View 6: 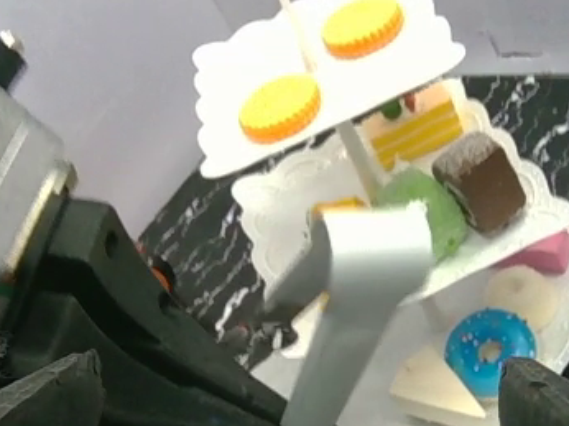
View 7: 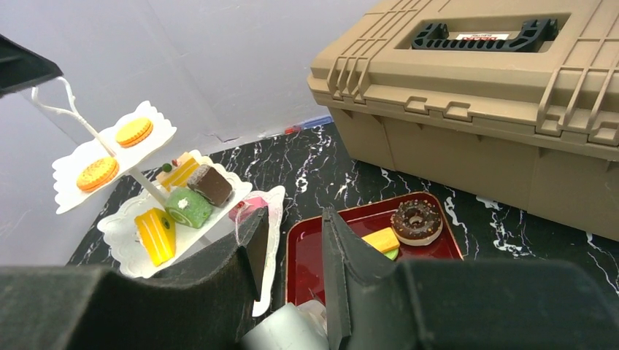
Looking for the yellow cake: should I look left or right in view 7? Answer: left
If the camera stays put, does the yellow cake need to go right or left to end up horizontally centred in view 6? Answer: left
